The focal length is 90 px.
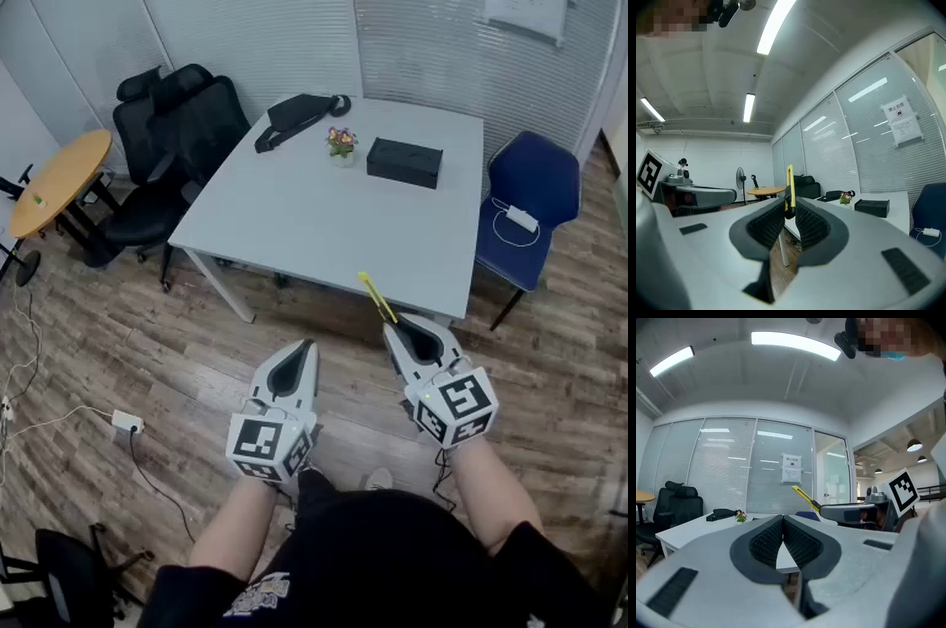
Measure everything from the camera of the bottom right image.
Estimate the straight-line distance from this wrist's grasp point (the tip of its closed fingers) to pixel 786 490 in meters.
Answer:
1.295

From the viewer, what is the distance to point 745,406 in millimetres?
1425

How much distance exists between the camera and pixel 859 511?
5.35 inches

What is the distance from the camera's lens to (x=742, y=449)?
130.1cm

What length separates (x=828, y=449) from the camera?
5.874 feet

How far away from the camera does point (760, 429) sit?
143.7cm

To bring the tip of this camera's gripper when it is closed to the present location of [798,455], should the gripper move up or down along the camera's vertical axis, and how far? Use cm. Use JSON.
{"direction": "up", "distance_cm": 34.4}

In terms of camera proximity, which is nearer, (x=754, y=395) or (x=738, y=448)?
(x=738, y=448)

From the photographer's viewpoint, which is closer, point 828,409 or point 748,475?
point 748,475

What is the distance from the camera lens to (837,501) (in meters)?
1.640

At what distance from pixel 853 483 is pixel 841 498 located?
1.350 ft

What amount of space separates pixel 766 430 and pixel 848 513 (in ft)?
5.335

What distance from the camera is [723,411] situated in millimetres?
1285

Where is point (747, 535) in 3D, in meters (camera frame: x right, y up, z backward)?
(-0.034, -0.051, -0.060)

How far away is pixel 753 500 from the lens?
1232 mm

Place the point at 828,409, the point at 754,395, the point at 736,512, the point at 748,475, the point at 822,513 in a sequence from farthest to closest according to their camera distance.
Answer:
the point at 828,409 > the point at 754,395 > the point at 748,475 > the point at 736,512 > the point at 822,513

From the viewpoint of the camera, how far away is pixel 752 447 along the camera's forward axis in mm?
1342

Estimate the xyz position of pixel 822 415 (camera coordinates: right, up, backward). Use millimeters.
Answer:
(752, 1298, -1861)

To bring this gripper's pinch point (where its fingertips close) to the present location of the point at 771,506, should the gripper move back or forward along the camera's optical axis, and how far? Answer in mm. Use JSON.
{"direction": "forward", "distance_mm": 1178}

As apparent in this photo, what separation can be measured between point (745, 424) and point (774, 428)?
0.517 metres

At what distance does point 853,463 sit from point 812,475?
107.8cm

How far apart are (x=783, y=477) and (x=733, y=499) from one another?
83.7cm

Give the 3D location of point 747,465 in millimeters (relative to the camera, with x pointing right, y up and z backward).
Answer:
(-654, 115, -1284)

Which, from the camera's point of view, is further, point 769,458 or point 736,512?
point 769,458

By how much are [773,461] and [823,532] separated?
1.392 metres

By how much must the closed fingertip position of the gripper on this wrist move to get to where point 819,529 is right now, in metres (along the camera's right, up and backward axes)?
(0.030, 0.004, 0.040)

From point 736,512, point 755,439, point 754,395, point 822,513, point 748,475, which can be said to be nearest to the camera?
point 822,513
